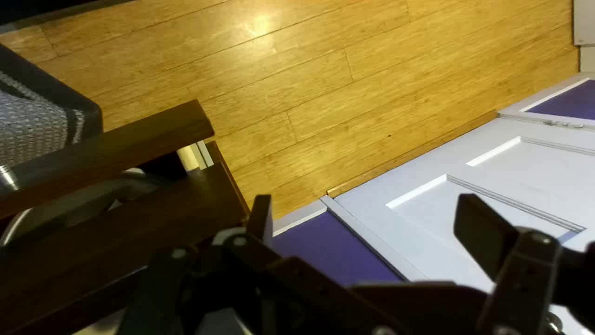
Q1. the camera and the spot at pixel x=485, y=313 less than 50 millimeters apart? (Y/N)
A1. N

Q2. the spot at pixel x=75, y=96 vs the drawer panel at x=107, y=153, which is further away
A2. My answer is the spot at pixel x=75, y=96.

Q3. In terms of distance to the camera, which is greater: the spot at pixel x=47, y=36 or the spot at pixel x=430, y=171?
A3. The spot at pixel x=430, y=171 is further away.

